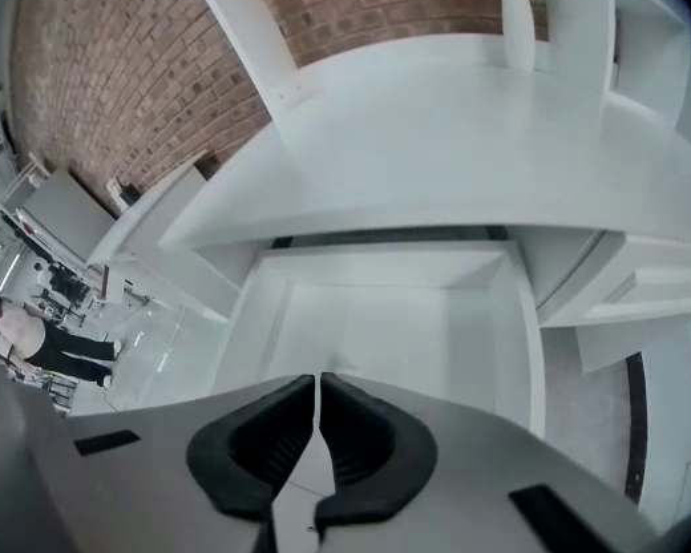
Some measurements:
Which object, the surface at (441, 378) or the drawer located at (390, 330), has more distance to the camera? the drawer located at (390, 330)
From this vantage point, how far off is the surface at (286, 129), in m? 0.258 metres
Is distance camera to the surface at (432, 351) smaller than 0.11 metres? no
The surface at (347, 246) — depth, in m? 0.236 metres
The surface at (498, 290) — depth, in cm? 21.1 centimetres
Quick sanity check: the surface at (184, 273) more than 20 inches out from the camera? yes
